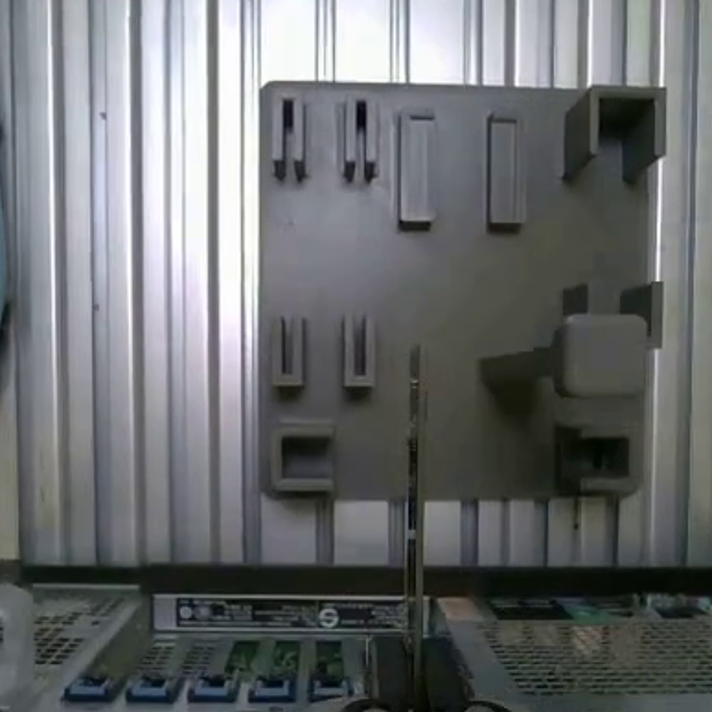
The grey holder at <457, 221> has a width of 20.0 cm.
